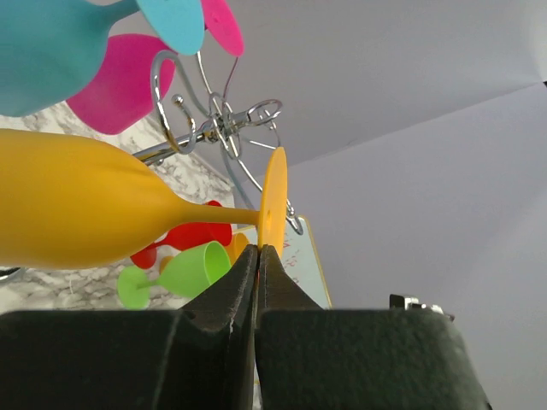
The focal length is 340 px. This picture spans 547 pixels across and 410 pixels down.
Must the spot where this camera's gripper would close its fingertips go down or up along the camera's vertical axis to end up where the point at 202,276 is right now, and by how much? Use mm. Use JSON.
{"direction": "down", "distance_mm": 78}

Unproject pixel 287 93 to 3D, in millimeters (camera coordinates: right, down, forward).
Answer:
(26, -267, 771)

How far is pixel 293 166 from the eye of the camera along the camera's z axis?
110.2cm

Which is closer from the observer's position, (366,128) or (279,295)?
(279,295)

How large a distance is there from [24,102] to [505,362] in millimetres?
999

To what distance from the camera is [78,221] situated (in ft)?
0.39

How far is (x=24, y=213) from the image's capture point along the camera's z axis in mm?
112

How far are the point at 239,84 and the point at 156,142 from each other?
0.759ft

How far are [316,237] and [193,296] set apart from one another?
55.7 centimetres

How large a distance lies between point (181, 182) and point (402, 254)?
0.61 m

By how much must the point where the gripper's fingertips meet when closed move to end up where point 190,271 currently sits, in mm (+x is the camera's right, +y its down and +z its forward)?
(-120, 72, 342)

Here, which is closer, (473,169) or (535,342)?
(535,342)

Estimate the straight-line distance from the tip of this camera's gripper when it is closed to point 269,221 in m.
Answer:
0.01

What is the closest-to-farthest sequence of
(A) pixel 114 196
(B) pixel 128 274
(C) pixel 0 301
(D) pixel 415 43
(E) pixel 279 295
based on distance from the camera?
1. (E) pixel 279 295
2. (A) pixel 114 196
3. (C) pixel 0 301
4. (B) pixel 128 274
5. (D) pixel 415 43

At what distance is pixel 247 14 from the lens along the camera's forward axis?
572 millimetres

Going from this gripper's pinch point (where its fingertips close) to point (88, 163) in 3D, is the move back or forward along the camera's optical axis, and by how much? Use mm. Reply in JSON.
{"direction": "back", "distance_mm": 27}

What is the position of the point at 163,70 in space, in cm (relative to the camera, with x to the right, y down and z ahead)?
(-10.9, -13.4, 32.1)

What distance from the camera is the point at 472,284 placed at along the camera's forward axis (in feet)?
2.75

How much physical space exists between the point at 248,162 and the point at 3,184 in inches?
37.12

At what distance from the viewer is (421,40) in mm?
683

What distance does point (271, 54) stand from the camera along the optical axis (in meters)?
0.66

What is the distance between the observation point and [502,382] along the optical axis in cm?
76.8

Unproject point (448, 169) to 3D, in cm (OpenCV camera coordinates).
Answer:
(48.2, -11.1, 93.2)

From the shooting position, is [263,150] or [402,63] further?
[263,150]

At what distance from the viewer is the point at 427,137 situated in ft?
3.19

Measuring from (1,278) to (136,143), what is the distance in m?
0.39

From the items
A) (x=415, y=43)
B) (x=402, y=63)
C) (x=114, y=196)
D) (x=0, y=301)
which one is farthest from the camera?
(x=402, y=63)
